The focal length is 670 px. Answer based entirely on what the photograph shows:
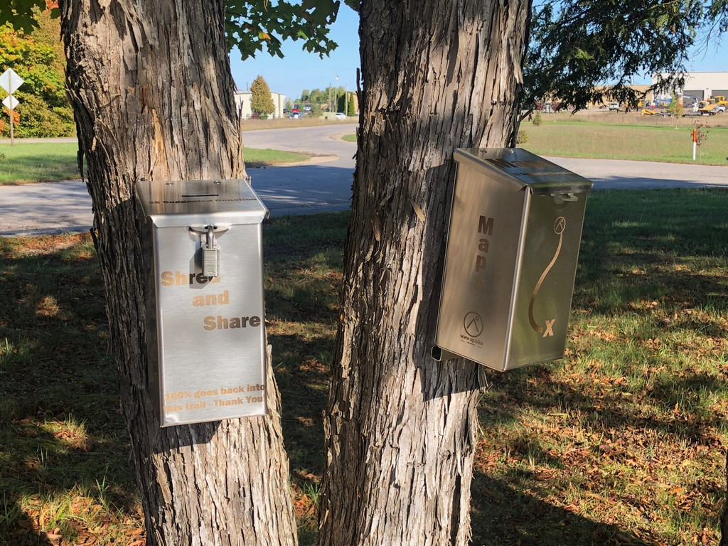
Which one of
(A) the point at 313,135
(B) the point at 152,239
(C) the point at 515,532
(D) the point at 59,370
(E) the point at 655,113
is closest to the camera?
(B) the point at 152,239

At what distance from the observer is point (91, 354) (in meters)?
4.74

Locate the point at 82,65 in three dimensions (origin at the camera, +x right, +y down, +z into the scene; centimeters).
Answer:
(-67, -49, 160)

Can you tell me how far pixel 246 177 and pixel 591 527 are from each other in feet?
7.11

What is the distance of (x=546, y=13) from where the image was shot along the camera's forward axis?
7.58 metres

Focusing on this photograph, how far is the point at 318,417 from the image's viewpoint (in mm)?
3938

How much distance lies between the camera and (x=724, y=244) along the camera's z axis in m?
7.96

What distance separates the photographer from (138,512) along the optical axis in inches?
118

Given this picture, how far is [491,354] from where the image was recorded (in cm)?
167

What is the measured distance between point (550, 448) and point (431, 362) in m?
2.01

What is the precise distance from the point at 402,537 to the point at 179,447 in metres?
0.67

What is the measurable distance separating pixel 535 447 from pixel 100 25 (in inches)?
114

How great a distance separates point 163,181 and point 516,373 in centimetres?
342

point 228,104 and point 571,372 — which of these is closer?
point 228,104

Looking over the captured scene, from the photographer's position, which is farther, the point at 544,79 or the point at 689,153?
the point at 689,153

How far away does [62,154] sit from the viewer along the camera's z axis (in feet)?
67.3

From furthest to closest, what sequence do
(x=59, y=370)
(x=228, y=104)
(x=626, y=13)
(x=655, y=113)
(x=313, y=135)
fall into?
(x=655, y=113) → (x=313, y=135) → (x=626, y=13) → (x=59, y=370) → (x=228, y=104)

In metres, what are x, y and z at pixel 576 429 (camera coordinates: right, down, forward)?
(1.19, 0.87, 3.74)

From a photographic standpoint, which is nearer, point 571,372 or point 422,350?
point 422,350

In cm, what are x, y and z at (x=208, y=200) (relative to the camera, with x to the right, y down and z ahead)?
(-36, -17, 154)

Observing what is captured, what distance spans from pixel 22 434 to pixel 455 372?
2.77m

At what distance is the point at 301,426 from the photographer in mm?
3805

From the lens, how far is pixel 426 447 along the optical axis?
1839 millimetres
